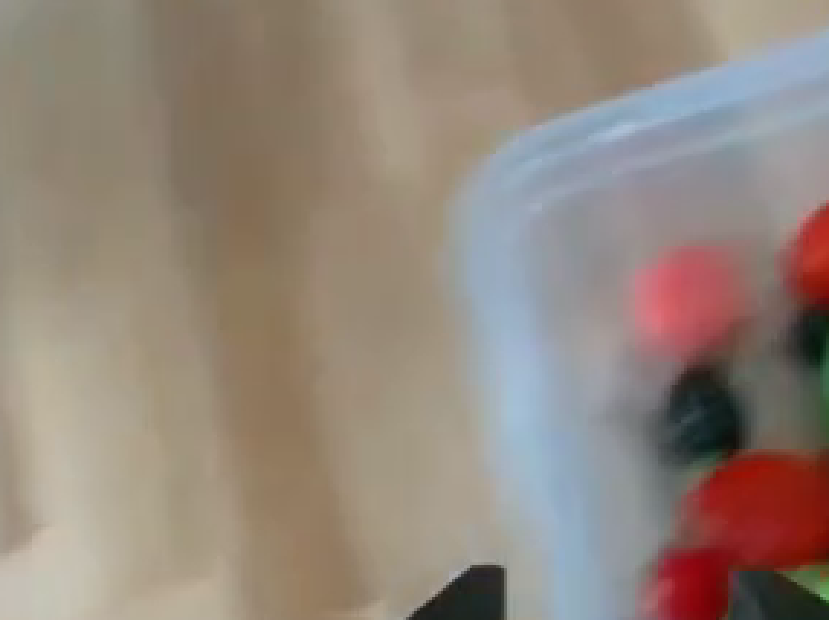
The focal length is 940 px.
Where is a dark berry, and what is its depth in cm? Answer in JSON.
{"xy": [700, 427], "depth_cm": 22.8}
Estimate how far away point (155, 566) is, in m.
0.26
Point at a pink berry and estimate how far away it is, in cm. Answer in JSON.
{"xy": [688, 288], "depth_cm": 22.7}
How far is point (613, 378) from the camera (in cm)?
24.9
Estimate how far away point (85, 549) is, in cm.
26.0
